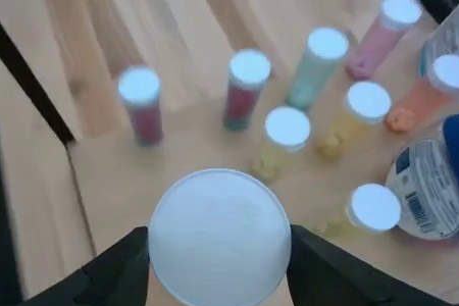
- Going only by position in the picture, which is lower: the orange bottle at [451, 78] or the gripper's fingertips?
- In the picture, the gripper's fingertips appear lower than the orange bottle at [451, 78].
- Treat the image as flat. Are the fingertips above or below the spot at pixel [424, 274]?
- The fingertips appear above the spot at pixel [424, 274] in the image.
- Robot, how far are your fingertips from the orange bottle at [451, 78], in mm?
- 202 millimetres away.
